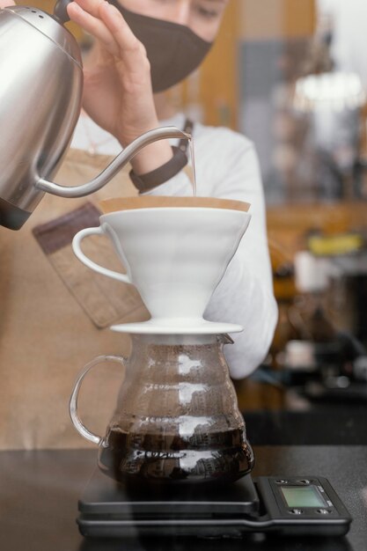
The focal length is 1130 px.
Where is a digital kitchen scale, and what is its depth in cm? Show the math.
Pixel: (212, 509)
Opposite edges: (80, 509), (344, 509)
Size in pixels = 344 - 80 = 264 px
Real size: about 19.4 cm
Distance from the camera = focal length * real size / size in pixels = 1130 * 19.4 / 264 = 83.0 cm
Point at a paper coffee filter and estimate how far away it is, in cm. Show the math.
Pixel: (171, 202)
Opposite edges: (100, 202), (248, 202)
Size in pixels = 248 - 100 = 148 px
Real size: about 11.5 cm
Distance from the camera = focal length * real size / size in pixels = 1130 * 11.5 / 148 = 87.8 cm
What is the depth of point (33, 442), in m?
1.197
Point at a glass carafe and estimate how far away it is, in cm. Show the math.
Pixel: (172, 414)
Opposite edges: (137, 334), (202, 481)
Size in pixels = sqrt((202 - 137)^2 + (481 - 334)^2) = 161 px
Real size: about 12.3 cm
Distance from the camera = focal length * real size / size in pixels = 1130 * 12.3 / 161 = 86.3 cm
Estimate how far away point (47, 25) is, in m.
0.938
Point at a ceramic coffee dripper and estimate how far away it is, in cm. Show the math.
Pixel: (171, 260)
Opposite edges: (74, 239), (223, 271)
Size in pixels = sqrt((223 - 74)^2 + (271 - 239)^2) = 152 px
Real size: about 11.9 cm
Distance from the camera = focal length * real size / size in pixels = 1130 * 11.9 / 152 = 88.5 cm
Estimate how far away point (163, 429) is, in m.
0.854
